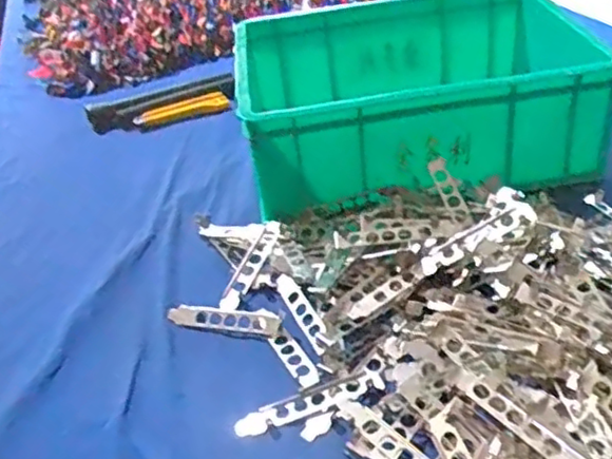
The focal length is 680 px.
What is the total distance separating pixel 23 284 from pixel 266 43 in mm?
436

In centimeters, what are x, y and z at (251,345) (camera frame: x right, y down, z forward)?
(-4.9, 10.5, 62.7)

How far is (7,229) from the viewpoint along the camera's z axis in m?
0.831

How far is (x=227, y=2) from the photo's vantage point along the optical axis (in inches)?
55.42

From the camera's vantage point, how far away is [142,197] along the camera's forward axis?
857 millimetres

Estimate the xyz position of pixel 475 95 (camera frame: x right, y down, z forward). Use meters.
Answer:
(0.175, -0.138, 0.697)

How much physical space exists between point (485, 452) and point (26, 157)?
779 millimetres

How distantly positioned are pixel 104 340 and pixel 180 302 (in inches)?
3.39

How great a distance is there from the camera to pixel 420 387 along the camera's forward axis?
0.532 m

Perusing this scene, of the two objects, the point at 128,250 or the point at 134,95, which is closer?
the point at 128,250

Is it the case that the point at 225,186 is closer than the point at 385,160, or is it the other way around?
the point at 385,160

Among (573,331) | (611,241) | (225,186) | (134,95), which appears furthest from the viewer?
(134,95)

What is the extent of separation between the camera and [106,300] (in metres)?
0.699

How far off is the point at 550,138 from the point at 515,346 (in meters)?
0.287

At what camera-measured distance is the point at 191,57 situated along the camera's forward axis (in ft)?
4.047

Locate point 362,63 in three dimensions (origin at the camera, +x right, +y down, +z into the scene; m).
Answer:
(0.081, -0.237, 0.963)

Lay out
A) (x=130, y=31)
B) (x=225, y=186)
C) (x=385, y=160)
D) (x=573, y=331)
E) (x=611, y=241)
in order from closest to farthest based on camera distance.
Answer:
(x=573, y=331)
(x=611, y=241)
(x=385, y=160)
(x=225, y=186)
(x=130, y=31)

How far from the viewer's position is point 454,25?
3.099 ft

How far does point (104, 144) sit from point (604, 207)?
0.689 m

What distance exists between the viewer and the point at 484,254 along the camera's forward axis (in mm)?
621

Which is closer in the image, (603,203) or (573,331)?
(573,331)

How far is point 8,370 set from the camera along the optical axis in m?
0.644

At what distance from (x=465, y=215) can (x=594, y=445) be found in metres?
0.261
